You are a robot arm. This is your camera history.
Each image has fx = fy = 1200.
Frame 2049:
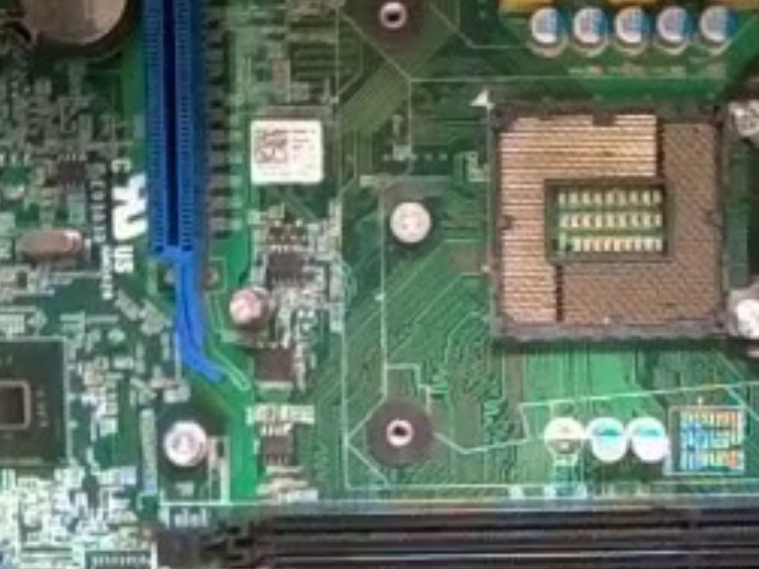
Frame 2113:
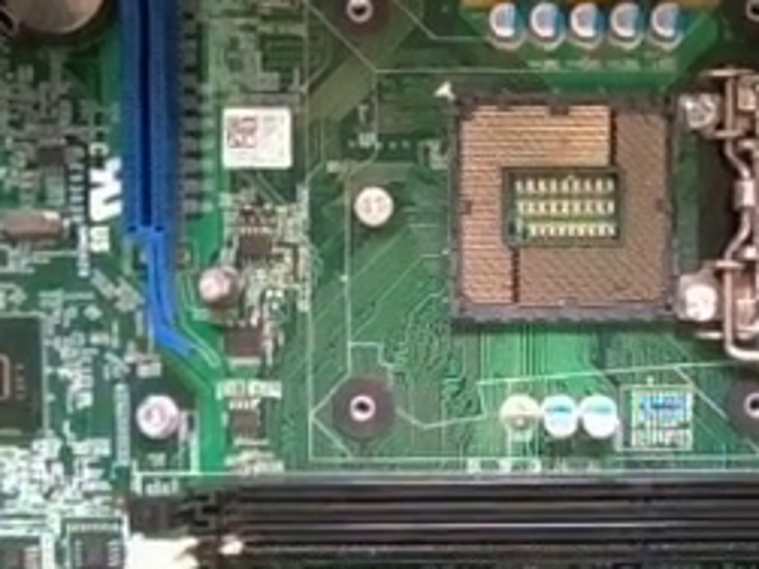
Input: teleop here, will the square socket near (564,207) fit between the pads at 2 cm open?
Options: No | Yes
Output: No
